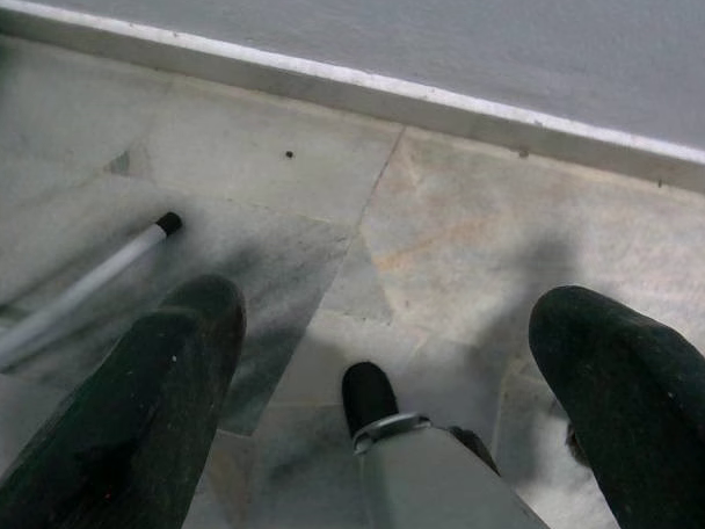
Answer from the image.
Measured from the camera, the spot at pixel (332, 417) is 25 in away.
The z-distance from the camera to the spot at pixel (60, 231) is 28 in.
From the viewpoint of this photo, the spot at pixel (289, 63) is 25 in away.
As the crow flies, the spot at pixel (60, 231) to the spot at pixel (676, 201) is 35 in.
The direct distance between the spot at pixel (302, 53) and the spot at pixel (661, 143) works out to 19 in.
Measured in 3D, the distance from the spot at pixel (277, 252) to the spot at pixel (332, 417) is 9 in.
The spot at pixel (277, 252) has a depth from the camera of 27 in.
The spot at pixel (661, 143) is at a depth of 23 in.
